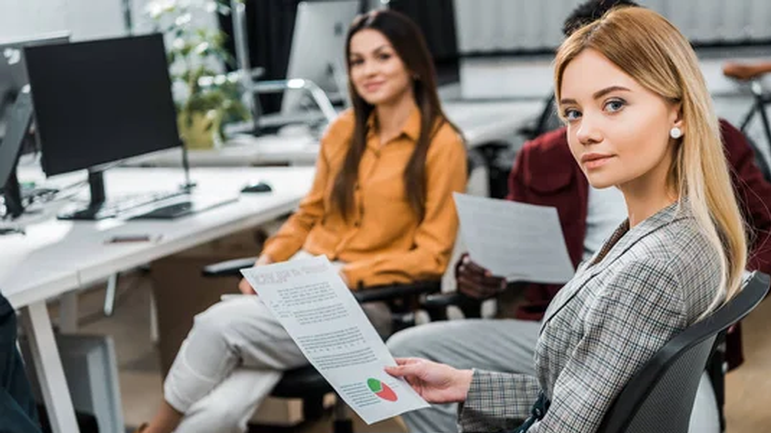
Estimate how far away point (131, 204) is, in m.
3.041
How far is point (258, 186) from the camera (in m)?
3.223
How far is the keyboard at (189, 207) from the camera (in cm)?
298.0
